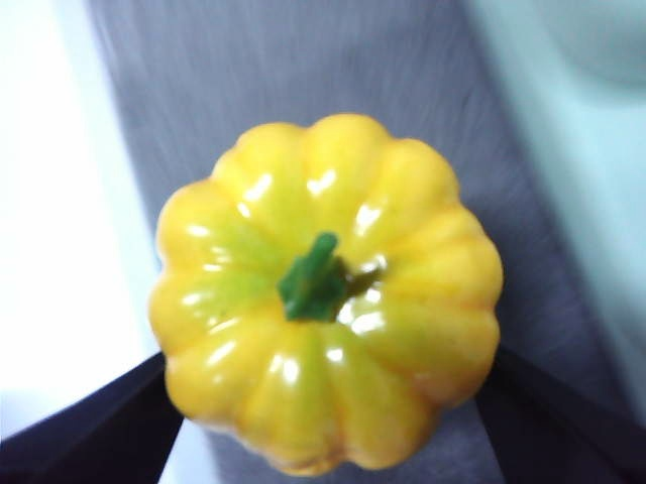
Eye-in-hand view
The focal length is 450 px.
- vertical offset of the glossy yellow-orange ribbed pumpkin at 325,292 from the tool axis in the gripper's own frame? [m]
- 0.030 metres up
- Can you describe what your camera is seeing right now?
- A shiny yellow-orange toy-like pumpkin with a short green stem is seen from above, between the dark fingers at the bottom corners. Behind it is a blurry grey surface, with a bright white area on the left and something pale green on the right.
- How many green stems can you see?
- There is one green stem.
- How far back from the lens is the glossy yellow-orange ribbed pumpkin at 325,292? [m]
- 0.090 metres
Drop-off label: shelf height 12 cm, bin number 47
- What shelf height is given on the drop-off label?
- The shelf height given is 12 cm.
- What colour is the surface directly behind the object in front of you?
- Dark grey
